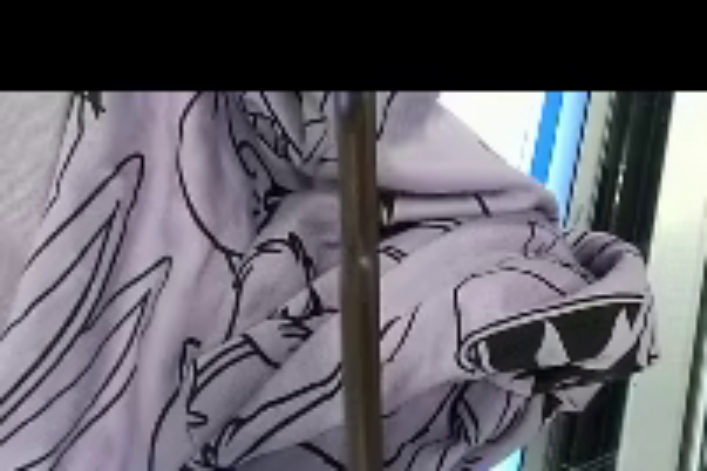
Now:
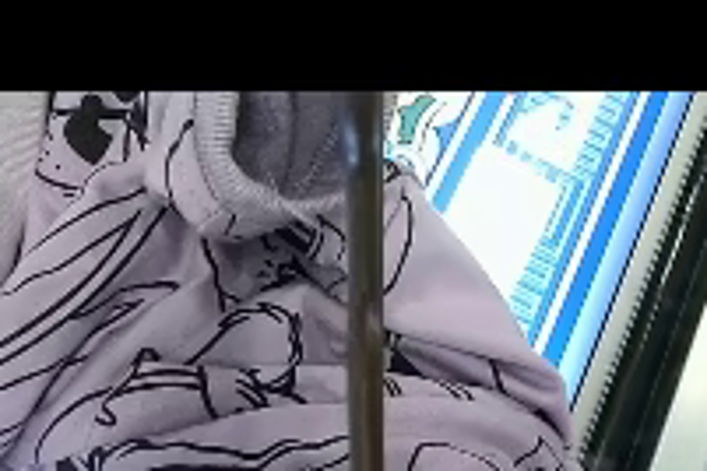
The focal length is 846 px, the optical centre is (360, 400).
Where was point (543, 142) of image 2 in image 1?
out of view
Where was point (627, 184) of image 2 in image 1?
out of view
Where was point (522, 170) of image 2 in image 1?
out of view
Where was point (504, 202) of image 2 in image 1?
out of view
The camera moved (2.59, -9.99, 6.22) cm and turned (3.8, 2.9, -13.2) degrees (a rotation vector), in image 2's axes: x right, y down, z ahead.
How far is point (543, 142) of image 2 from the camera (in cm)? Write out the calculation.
Match in image 1: out of view, so can't triangulate
Depth ≈ 41.3 cm
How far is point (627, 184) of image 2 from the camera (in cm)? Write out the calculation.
Match in image 1: out of view, so can't triangulate
Depth ≈ 41.7 cm
